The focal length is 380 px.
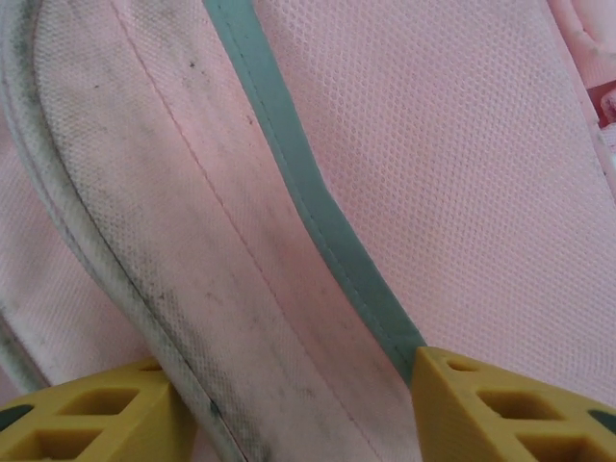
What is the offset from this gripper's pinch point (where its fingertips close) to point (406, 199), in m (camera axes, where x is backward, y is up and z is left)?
(-0.002, 0.043, -0.024)

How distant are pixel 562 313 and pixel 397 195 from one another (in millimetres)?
65

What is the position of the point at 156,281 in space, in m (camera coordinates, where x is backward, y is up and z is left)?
(-0.071, -0.010, 0.029)

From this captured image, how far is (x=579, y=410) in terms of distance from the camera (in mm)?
63

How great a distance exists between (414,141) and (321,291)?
0.145 ft

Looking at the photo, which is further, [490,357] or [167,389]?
[490,357]

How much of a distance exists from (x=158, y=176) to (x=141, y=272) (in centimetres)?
1.9

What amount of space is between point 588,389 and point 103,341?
0.138 metres

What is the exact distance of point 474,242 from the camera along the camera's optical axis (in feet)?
0.339

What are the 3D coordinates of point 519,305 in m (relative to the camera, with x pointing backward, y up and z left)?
(-0.109, -0.022, -0.061)

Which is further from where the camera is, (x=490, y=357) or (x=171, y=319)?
(x=490, y=357)

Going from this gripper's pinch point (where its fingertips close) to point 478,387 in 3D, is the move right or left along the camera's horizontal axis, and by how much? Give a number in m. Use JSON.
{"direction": "right", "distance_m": 0.031}

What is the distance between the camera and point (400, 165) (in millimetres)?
95

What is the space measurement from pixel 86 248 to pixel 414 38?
0.088 metres

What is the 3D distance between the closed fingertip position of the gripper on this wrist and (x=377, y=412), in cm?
2.1

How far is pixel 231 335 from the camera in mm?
79

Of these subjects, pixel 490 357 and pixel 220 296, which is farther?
pixel 490 357

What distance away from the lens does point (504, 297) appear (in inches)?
4.25

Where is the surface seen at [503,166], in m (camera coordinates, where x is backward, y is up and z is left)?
(-0.105, 0.018, -0.054)

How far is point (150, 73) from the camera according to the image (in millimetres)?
73

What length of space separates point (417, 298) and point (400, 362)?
0.055 feet

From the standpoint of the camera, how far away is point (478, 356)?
107mm

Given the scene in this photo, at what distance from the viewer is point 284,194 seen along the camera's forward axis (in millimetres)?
86

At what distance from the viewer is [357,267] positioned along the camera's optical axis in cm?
9.0
